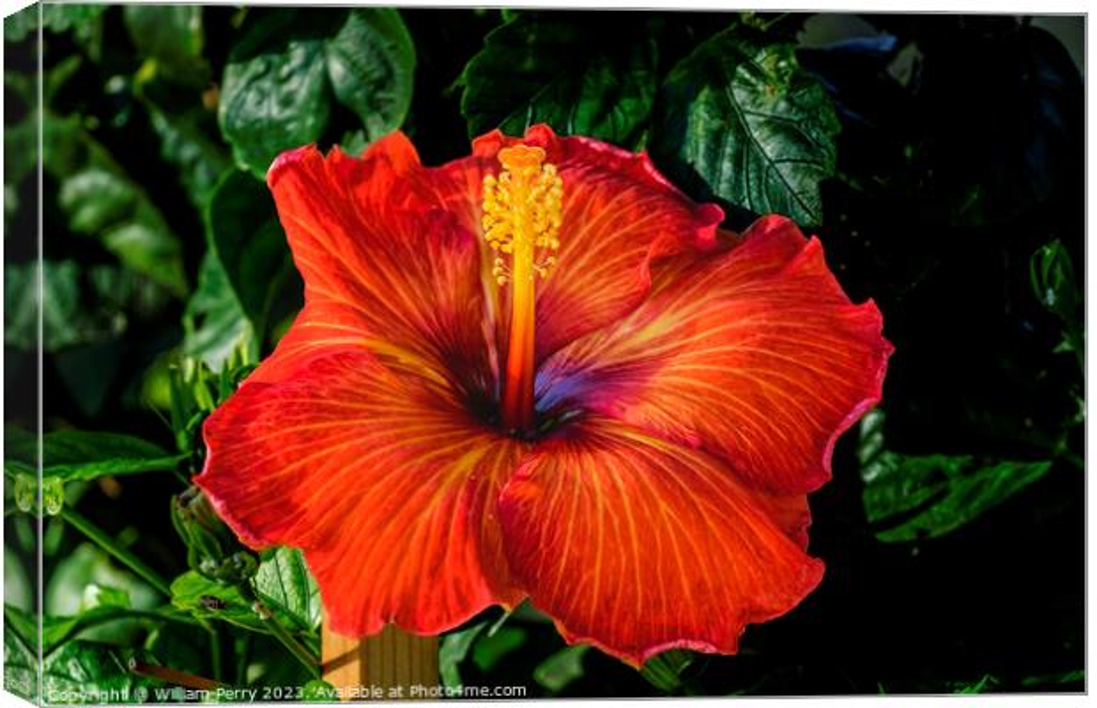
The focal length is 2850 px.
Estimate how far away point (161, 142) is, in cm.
75.4
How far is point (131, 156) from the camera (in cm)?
76.7
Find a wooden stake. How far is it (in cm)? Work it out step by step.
Pixel: (381, 666)
Edges: (324, 662), (437, 669)
Span in the image = sqrt((437 - 324)^2 + (669 - 662)^2) = 113 px
True span: about 2.6 cm
Depth = focal length * true span / span in the image = 2850 * 2.6 / 113 = 65.6 cm
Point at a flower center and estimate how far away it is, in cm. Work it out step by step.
Pixel: (522, 259)
Edges: (519, 429), (522, 146)
Span in the image = sqrt((522 - 519)^2 + (429 - 146)^2) = 283 px
True span: about 6.4 cm
Depth = focal length * true span / span in the image = 2850 * 6.4 / 283 = 64.5 cm
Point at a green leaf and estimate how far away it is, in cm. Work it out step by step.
Pixel: (236, 273)
Edges: (220, 369), (253, 179)
Span in the image = sqrt((253 - 220)^2 + (369 - 179)^2) = 193 px
True span: about 4.7 cm
Depth = focal length * true span / span in the image = 2850 * 4.7 / 193 = 69.4 cm
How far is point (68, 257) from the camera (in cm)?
73.4
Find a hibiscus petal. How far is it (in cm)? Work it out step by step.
Pixel: (736, 358)
Edges: (538, 376), (889, 351)
Span in the image = sqrt((889 - 538)^2 + (376 - 351)^2) = 352 px
True span: about 7.9 cm
Depth = focal length * true span / span in the image = 2850 * 7.9 / 352 = 64.0 cm
